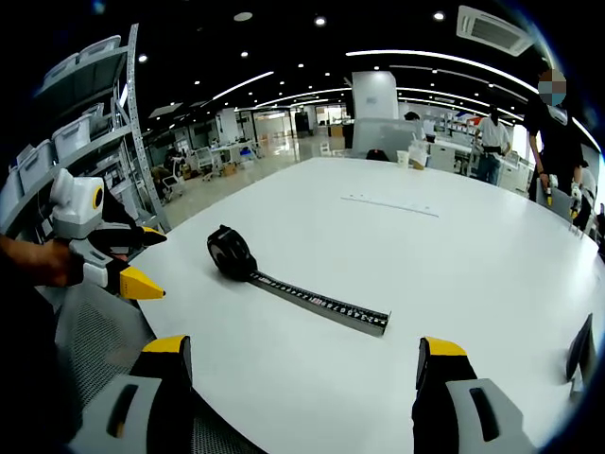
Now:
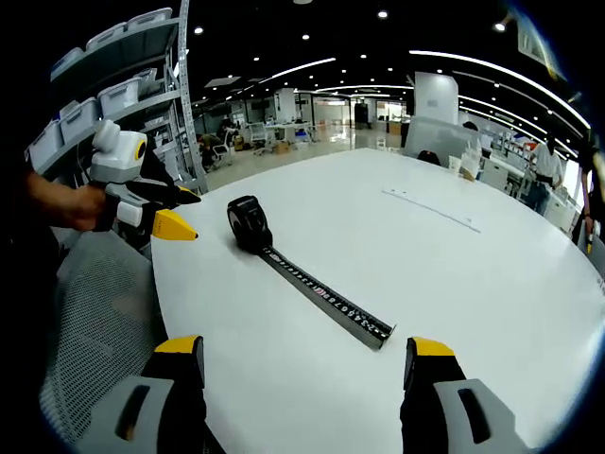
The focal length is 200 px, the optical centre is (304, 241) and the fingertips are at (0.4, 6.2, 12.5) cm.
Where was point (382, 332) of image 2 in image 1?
[381, 320]
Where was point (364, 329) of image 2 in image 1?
[365, 322]
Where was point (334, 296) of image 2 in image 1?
[330, 302]
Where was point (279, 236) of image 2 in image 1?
[263, 260]
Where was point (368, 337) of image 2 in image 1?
[370, 327]
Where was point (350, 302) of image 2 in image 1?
[346, 303]
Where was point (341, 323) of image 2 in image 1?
[342, 322]
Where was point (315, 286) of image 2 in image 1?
[310, 297]
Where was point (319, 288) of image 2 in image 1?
[315, 298]
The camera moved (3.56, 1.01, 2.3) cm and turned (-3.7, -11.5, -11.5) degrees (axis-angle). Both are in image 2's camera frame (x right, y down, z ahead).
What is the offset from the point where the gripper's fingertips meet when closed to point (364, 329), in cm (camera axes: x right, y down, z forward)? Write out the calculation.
Match in image 1: (365, 322)
Lens distortion: small
With the camera's turn undone = (365, 322) rotated by (3.7, 11.5, 11.5) degrees = (392, 328)
Disparity in x = 392 - 364 = 28 px
Pixels from centre = 392 - 304 = 88 px
Depth = (focal length * move right - pixels from centre * move ahead) / disparity = (200 * 3.56 - 88 * 2.3) / 28 = (712 - 202.4) / 28 = 509.6 / 28 = 18.2 cm
Right of the camera: about 6.0 cm
Down from the camera: about 8.8 cm
From the fingertips = (right, down, depth) - fingertips = (6.0, 8.8, 18.2) - (0.4, 6.2, 12.5) = (5.6, 2.6, 5.7) cm
If I closed now, would that point be between the fingertips? no
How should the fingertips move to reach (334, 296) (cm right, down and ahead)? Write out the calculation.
Match in image 1: (330, 302)
Lens distortion: small
With the camera's turn undone = (330, 302) rotated by (3.7, 11.5, 11.5) degrees = (359, 298)
Disparity in x = 359 - 334 = 25 px
Pixels from centre = 359 - 304 = 55 px
Depth = (focal length * move right - pixels from centre * move ahead) / disparity = (200 * 3.56 - 55 * 2.3) / 25 = (712 - 126.5) / 25 = 585.5 / 25 = 23.4 cm
Right of the camera: about 3.5 cm
Down from the camera: about 6.6 cm
From the fingertips = (right, down, depth) - fingertips = (3.5, 6.6, 23.4) - (0.4, 6.2, 12.5) = (3.1, 0.4, 10.9) cm
If I closed now, would that point be between the fingertips? no
